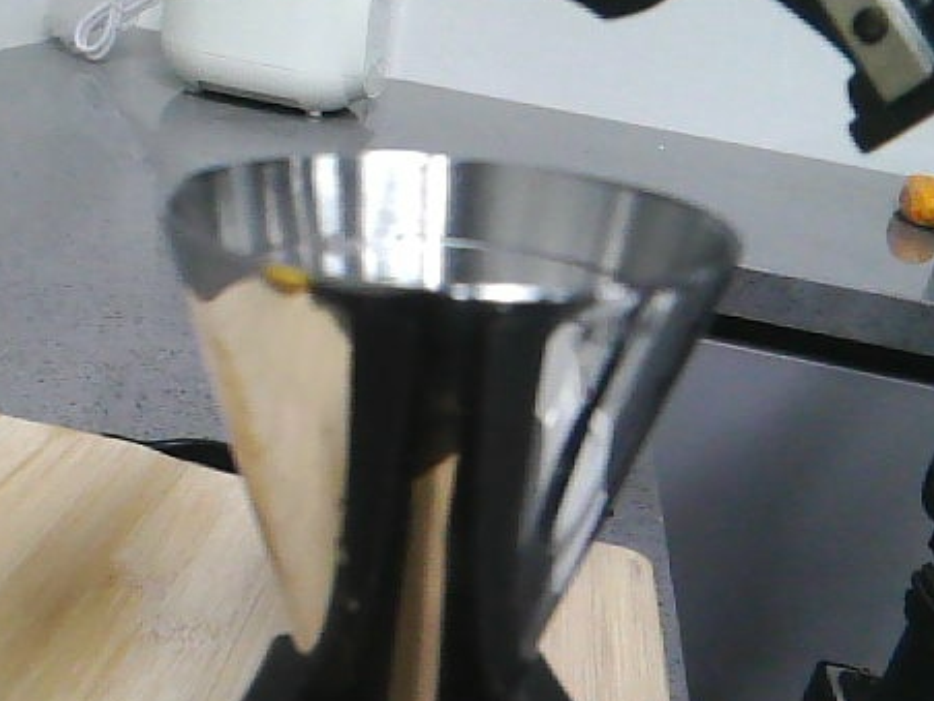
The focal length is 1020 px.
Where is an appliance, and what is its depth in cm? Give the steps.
Pixel: (286, 36)
Edge pixels: (162, 42), (385, 42)
Span in the image = 385 - 162 = 223 px
Physical span: about 21.6 cm
Depth = focal length * physical span / span in the image = 1020 * 21.6 / 223 = 98.8 cm
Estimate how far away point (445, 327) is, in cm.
6.5
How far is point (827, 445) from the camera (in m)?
0.804
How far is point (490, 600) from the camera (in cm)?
8.0
